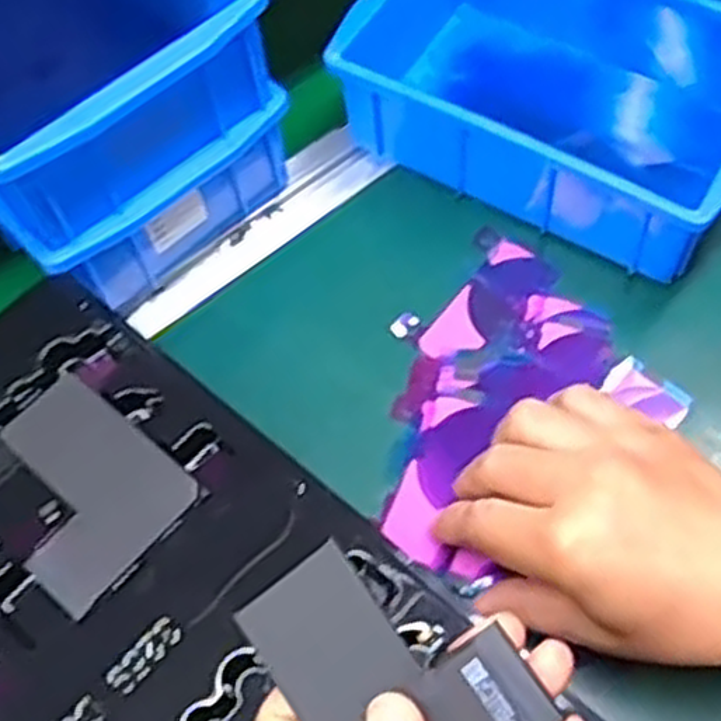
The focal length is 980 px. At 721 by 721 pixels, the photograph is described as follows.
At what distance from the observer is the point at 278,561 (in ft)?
1.130

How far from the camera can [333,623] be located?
0.282m

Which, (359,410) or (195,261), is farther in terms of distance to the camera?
(195,261)

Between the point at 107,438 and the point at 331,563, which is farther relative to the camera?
the point at 107,438

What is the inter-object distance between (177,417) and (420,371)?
0.120 m

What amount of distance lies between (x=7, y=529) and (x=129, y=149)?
156mm

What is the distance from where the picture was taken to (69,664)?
33.9 centimetres

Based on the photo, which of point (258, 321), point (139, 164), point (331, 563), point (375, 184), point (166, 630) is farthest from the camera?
point (375, 184)

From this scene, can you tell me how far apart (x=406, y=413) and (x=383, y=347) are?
1.40 inches

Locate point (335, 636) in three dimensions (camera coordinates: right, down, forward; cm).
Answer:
(-0.6, 7.8, 28.1)

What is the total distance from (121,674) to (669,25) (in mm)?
389

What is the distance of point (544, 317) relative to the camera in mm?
458

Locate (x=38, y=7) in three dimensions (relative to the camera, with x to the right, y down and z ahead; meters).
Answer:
(-0.157, -0.174, 0.498)

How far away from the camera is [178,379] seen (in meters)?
0.391

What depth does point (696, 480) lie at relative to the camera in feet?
1.116

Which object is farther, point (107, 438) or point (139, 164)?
point (139, 164)

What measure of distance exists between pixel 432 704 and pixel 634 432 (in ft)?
0.447

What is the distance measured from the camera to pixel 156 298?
1.626 feet

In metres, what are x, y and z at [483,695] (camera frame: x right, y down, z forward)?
(0.034, 0.091, 0.268)

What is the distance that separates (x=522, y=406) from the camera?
0.372 metres

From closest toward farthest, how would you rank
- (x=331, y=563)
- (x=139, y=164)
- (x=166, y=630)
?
(x=331, y=563), (x=166, y=630), (x=139, y=164)

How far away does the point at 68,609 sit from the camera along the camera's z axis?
0.351 m

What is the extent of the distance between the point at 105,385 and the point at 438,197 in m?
0.199
